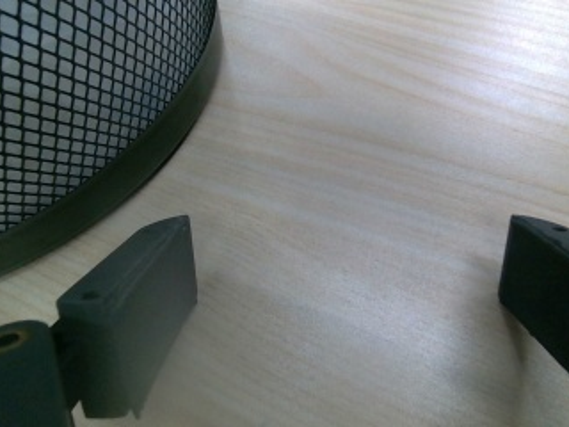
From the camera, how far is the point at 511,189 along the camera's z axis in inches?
5.67

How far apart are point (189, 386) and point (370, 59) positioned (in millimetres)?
158

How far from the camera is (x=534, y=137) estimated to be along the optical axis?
0.153 meters

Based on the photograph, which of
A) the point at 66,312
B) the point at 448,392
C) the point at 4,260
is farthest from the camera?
the point at 4,260

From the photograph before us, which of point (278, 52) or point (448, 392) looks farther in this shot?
point (278, 52)

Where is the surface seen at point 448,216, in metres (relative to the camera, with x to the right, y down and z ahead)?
(0.063, 0.001, 0.142)

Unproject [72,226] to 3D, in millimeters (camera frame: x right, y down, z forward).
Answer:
(-81, 5, 154)

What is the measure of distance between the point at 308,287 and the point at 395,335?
0.034 meters

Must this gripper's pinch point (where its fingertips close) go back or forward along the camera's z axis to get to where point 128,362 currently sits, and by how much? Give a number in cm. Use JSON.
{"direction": "back", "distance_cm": 3.4}

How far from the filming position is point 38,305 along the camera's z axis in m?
0.148

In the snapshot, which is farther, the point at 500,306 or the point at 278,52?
the point at 278,52

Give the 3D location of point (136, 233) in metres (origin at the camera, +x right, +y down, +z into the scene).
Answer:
(-0.035, 0.005, 0.096)

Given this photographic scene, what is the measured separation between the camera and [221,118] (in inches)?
6.92

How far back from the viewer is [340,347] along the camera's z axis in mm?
127

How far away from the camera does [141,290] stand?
0.081 m

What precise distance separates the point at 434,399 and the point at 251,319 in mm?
64

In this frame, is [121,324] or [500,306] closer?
[121,324]

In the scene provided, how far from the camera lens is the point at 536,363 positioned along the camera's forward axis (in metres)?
0.117

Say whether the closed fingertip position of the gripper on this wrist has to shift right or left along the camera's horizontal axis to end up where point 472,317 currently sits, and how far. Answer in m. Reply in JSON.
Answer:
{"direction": "right", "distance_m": 0.046}

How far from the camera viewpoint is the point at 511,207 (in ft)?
0.462

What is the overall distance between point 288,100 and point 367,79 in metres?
0.038

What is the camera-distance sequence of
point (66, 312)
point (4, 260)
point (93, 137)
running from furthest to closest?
point (93, 137)
point (4, 260)
point (66, 312)

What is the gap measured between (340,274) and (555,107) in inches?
4.75

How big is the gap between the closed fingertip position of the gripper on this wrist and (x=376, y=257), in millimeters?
33

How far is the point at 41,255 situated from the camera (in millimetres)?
155

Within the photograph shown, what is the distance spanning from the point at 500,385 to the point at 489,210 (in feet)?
0.202

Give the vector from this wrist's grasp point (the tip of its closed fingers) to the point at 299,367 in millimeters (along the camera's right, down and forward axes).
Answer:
(-12, 44, 14)
